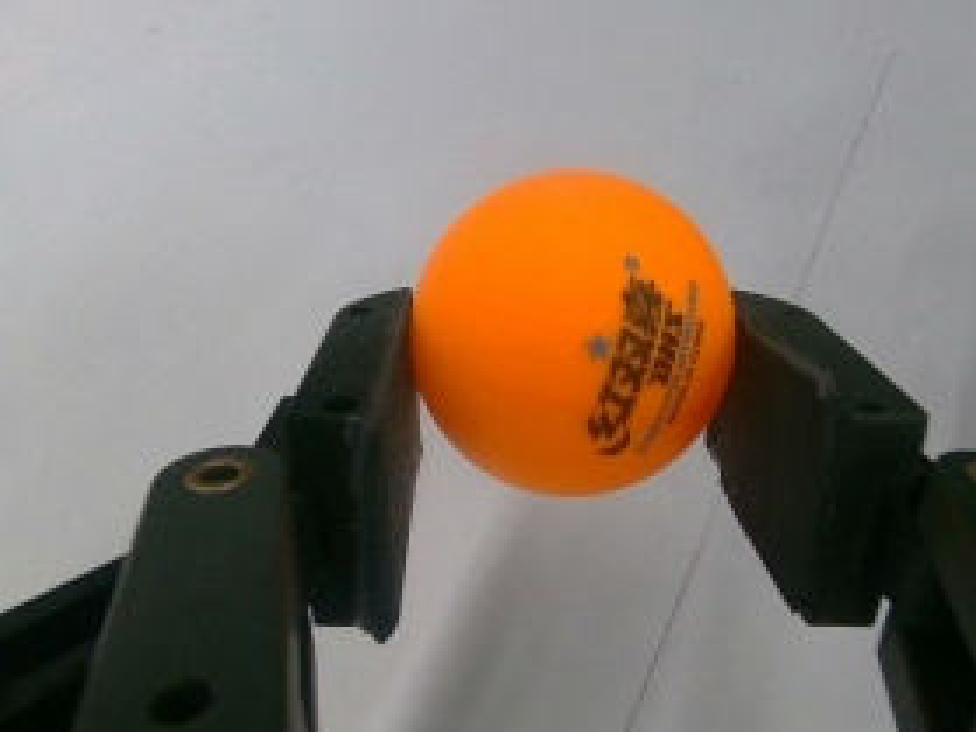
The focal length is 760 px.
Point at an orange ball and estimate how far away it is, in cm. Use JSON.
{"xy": [571, 323], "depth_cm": 7.1}
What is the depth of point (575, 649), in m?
0.151
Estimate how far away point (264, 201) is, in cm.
20.3
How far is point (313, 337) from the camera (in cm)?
18.3
